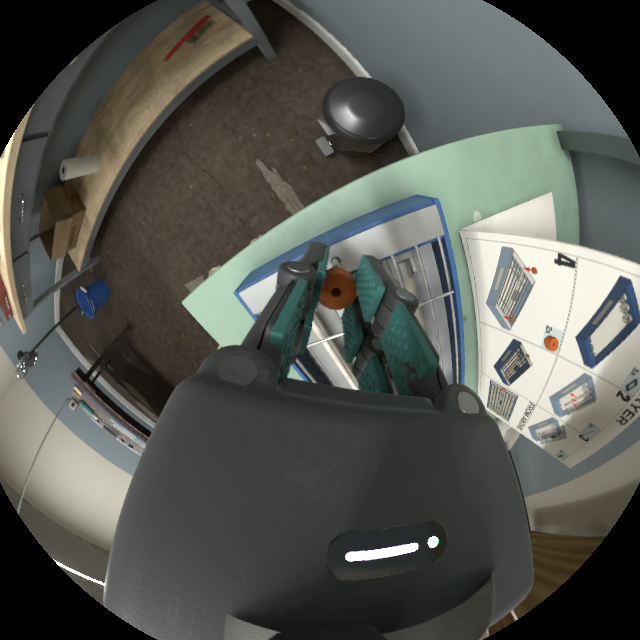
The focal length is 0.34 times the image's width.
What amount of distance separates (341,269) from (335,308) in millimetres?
26

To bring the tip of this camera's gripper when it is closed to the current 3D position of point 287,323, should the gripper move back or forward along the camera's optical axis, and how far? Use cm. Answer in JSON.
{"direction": "back", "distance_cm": 7.1}

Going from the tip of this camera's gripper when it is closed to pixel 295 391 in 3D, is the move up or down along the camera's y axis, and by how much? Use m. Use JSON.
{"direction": "down", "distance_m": 0.028}

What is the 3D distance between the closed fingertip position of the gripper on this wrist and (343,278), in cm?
1.2

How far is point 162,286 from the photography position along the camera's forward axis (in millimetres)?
1203

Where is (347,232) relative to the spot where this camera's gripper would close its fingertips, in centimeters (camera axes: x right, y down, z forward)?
(1.3, -5.9, 4.0)

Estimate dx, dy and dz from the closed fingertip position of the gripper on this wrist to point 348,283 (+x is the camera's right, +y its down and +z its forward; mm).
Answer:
(7, -8, 1)

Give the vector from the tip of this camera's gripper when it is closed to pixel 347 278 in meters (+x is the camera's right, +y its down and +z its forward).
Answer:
(0.007, -0.011, 0.000)

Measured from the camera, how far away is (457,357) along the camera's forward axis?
235 millimetres

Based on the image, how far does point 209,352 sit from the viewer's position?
1.530m

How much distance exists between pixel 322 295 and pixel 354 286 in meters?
0.021

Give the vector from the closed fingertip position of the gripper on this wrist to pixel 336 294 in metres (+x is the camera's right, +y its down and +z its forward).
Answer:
(0.001, -0.003, 0.010)

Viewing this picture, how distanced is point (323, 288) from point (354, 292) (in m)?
0.019

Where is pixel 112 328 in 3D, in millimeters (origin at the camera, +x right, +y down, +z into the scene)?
(-2139, 88, 1500)

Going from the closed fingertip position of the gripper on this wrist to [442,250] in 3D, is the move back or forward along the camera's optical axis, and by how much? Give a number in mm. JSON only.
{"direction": "forward", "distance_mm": 34}

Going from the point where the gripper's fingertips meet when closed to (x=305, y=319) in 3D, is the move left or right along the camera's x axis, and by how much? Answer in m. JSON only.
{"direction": "left", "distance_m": 0.017}

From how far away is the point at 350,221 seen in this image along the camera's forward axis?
20.1 centimetres

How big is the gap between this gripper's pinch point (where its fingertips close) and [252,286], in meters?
0.100

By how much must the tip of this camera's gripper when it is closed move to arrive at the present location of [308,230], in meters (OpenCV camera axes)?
(-0.022, -0.082, 0.091)

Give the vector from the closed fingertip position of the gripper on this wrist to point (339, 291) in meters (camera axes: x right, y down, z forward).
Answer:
(0.003, -0.005, 0.012)
